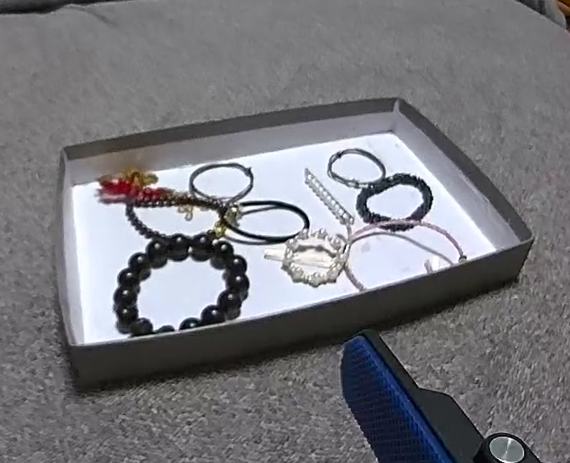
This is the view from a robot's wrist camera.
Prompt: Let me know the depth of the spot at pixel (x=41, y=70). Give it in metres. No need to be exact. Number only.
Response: 0.52

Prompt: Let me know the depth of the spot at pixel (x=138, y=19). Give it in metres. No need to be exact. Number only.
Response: 0.65

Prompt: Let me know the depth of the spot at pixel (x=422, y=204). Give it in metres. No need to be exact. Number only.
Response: 0.39

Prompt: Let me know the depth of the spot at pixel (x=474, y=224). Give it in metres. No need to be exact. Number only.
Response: 0.38

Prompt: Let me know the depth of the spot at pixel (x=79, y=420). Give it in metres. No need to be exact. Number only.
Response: 0.24

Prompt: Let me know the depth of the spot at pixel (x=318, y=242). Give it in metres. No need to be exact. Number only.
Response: 0.36

